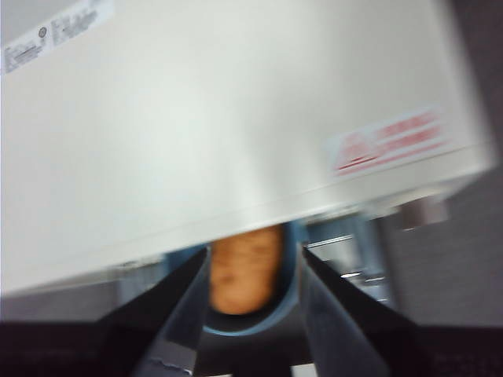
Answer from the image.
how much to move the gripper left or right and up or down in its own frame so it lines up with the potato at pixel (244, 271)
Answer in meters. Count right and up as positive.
-0.010, -0.085
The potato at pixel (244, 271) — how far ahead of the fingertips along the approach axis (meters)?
0.113
